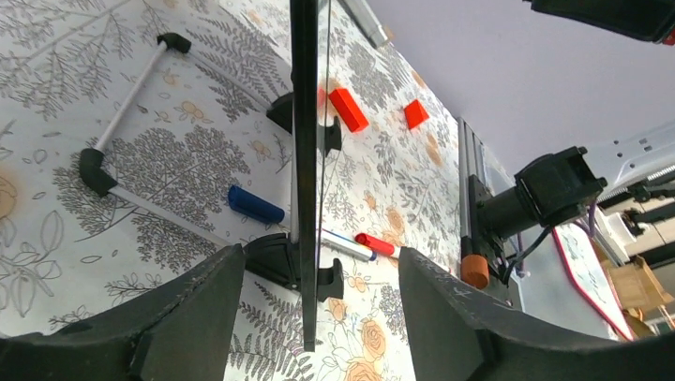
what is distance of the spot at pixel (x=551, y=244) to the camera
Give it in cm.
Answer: 86.2
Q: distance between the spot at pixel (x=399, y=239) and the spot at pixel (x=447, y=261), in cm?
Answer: 8.9
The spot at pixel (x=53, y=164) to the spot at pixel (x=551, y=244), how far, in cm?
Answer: 90.4
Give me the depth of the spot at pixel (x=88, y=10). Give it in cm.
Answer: 26.0
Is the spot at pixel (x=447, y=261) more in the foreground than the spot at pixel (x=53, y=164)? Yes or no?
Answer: No.
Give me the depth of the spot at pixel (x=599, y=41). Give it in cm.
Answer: 72.0
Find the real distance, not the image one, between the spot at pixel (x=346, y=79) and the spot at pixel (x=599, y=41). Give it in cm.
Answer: 50.4
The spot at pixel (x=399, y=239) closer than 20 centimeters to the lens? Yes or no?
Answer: No.
